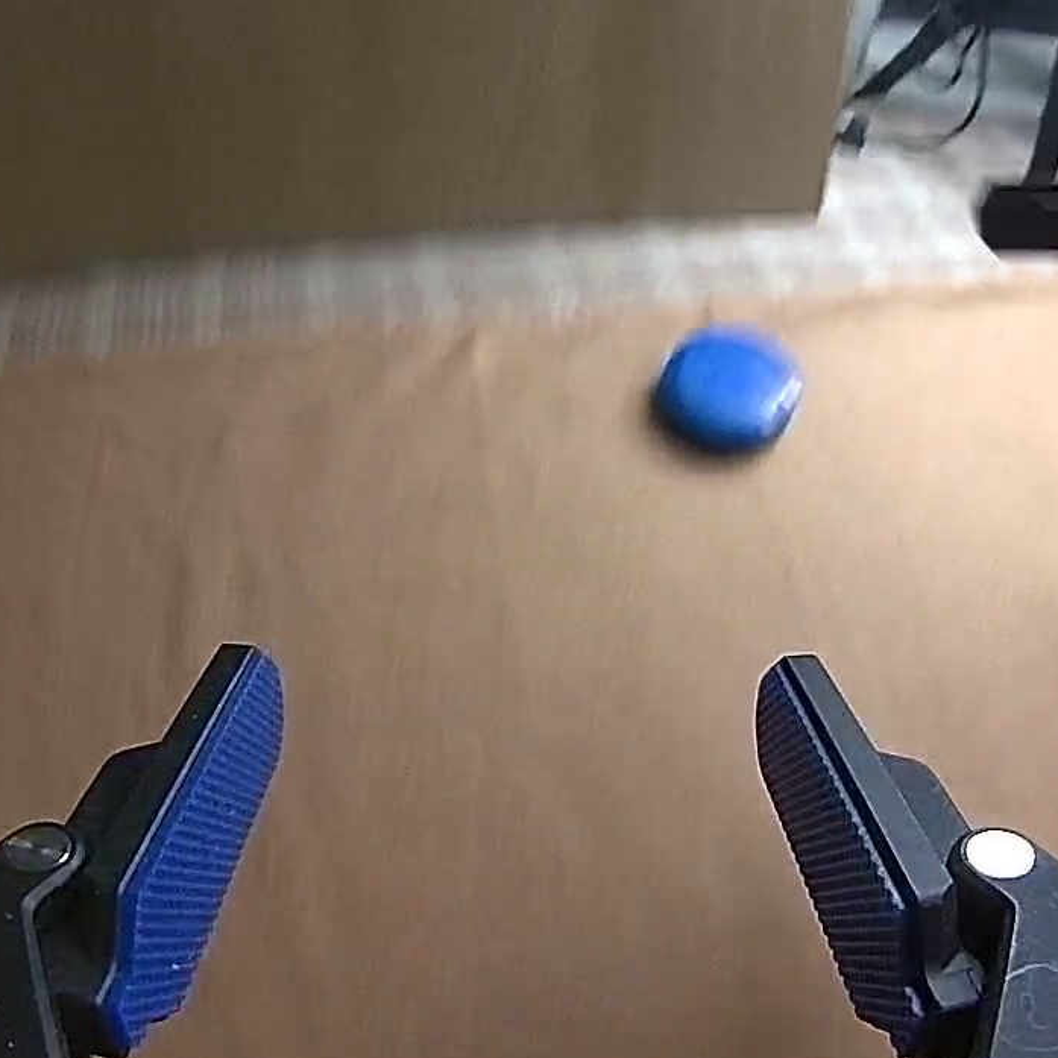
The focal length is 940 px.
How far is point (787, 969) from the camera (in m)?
0.217
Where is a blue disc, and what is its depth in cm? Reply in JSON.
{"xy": [729, 390], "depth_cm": 32.8}
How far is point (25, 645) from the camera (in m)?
0.272
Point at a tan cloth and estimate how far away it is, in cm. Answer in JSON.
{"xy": [518, 1055], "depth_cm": 20.4}
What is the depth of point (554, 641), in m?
0.282
